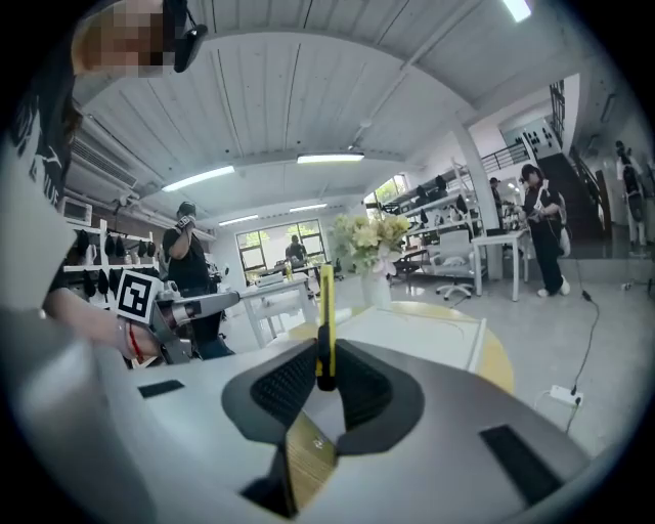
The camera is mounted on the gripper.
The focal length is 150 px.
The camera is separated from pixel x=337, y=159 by 2.40 m.
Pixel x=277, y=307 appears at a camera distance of 1.40 m.
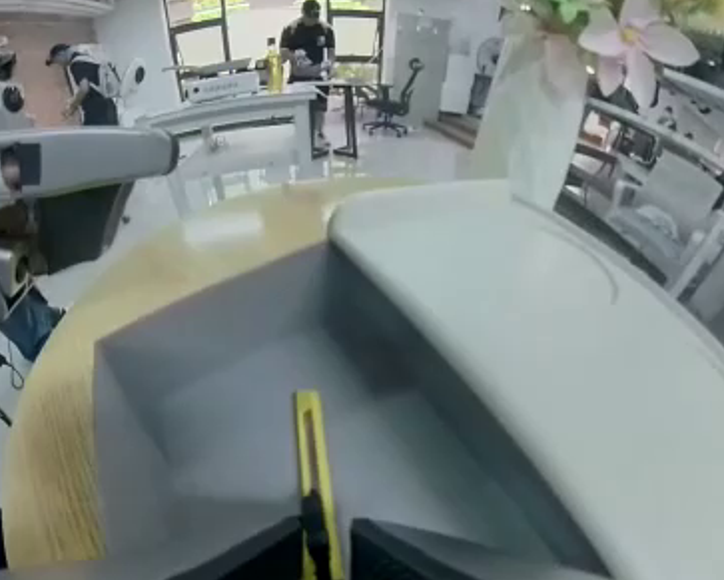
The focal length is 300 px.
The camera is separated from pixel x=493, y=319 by 0.11 m.
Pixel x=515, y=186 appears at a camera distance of 0.21 m.
